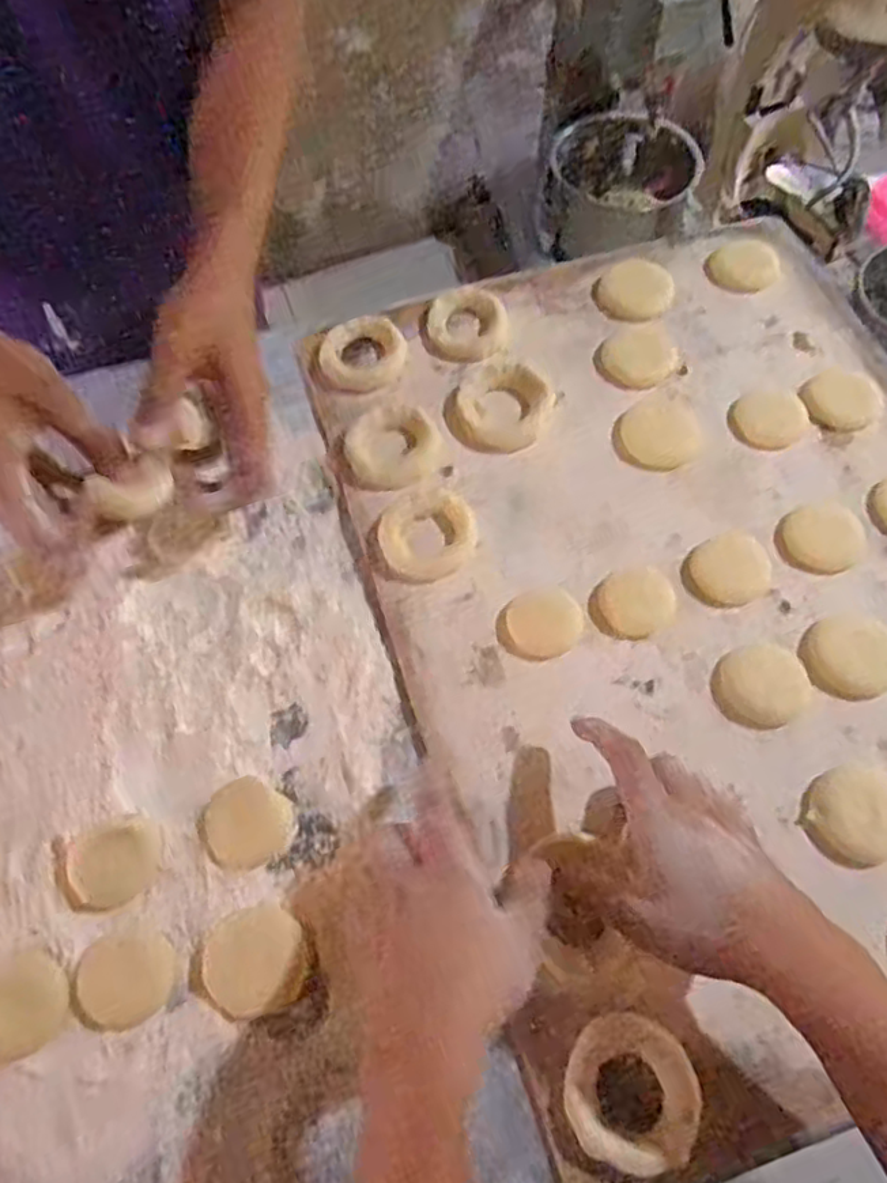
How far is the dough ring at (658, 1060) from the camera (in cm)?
42.1
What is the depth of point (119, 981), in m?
0.457
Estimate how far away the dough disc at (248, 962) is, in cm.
46.6
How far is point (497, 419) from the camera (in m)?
0.613
